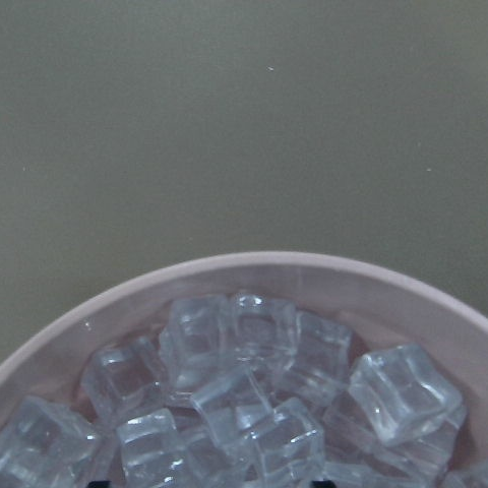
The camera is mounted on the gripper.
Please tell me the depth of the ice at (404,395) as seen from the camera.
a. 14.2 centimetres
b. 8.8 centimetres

a

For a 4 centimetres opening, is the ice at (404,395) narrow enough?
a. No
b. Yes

b

